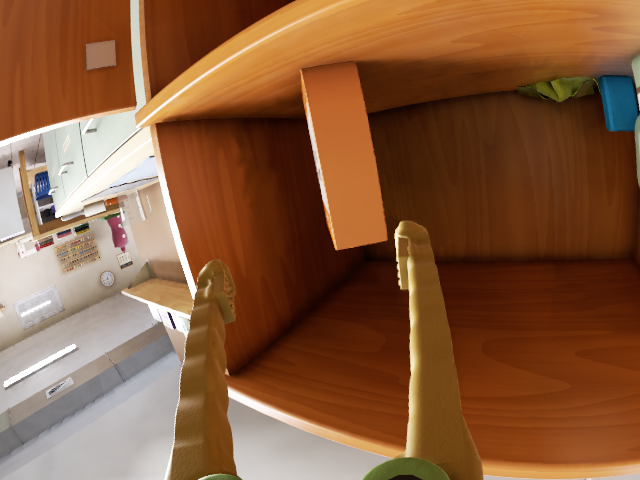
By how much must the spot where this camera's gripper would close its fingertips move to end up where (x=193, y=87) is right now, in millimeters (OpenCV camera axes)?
(-102, -140, 41)

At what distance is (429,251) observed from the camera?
0.13 metres

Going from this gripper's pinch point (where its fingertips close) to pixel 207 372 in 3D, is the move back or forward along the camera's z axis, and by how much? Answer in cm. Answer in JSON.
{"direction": "back", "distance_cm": 9.0}

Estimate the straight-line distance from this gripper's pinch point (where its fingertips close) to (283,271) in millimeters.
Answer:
294

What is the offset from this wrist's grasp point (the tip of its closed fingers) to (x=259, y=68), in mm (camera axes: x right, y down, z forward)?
(-45, -151, 40)

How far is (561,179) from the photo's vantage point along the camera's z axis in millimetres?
418

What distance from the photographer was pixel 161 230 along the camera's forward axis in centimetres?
125.8

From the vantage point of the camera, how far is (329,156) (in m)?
0.26

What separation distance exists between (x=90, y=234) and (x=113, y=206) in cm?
174.8

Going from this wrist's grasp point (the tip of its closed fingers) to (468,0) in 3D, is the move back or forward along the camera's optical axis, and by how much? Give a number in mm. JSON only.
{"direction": "back", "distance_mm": 50}

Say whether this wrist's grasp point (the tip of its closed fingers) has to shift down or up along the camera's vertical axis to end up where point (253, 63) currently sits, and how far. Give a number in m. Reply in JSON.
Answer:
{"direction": "up", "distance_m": 0.147}

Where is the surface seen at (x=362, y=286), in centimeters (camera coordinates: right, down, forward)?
(8.2, 9.0, 56.8)

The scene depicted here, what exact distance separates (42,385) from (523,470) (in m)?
3.79

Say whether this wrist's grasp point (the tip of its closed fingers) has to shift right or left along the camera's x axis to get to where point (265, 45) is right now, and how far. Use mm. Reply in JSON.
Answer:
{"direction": "left", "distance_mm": 32}

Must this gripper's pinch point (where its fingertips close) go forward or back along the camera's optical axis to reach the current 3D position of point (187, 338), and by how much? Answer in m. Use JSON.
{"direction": "back", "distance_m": 0.071}

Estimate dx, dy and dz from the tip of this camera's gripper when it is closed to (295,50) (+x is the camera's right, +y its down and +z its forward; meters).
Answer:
(-0.014, -0.151, 0.017)

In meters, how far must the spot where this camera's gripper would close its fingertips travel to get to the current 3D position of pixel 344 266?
0.45

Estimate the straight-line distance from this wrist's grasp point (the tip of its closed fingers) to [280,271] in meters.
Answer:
0.29

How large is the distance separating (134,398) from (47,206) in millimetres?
3831

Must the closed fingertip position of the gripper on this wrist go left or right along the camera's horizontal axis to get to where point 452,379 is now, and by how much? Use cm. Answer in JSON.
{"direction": "right", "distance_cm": 3.6}
